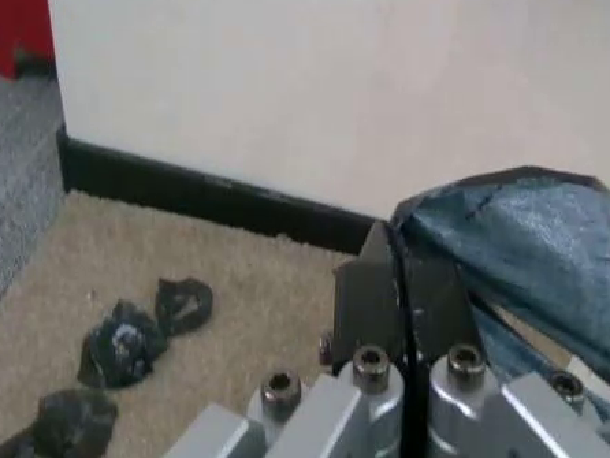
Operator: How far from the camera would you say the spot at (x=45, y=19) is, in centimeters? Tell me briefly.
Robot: Roughly 66.3 centimetres.
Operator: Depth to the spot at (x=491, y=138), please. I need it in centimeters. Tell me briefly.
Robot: Roughly 49.8 centimetres.
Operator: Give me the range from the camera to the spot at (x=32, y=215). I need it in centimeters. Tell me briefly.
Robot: Roughly 55.4 centimetres.
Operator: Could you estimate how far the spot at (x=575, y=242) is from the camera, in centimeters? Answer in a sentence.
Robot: I'd estimate 10.1 centimetres.
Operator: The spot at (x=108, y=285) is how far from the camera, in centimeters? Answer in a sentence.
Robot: That's 50.3 centimetres.
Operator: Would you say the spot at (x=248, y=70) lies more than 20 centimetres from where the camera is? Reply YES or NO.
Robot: YES
